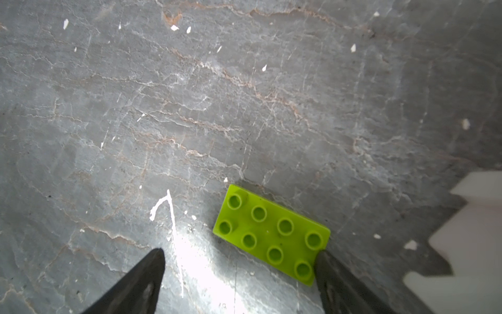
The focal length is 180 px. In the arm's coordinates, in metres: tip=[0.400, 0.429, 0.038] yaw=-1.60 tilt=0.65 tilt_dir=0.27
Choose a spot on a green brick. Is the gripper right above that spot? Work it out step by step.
Green brick: at (274, 233)
Spot straight below the gripper: (242, 250)
Error right in the image ≈ 0.019 m
Error up in the image ≈ 0.010 m
Image right, in the arm's axes = (cos(yaw), sin(yaw)) = (cos(-1.60), sin(-1.60)) = (-0.029, -1.000)
Image up, in the arm's axes = (-sin(yaw), cos(yaw)) = (1.000, -0.029)
Move = error right × image right + error up × image up = 0.019 × (-0.029, -1.000) + 0.010 × (1.000, -0.029) = (0.009, -0.019) m
Target = tip + move = (0.400, 0.429) + (0.009, -0.019) = (0.409, 0.410) m
Distance to move = √(0.009² + (-0.019)²) = 0.021 m
Lined up (within 0.02 m)? 0.021 ≥ 0.02, so no
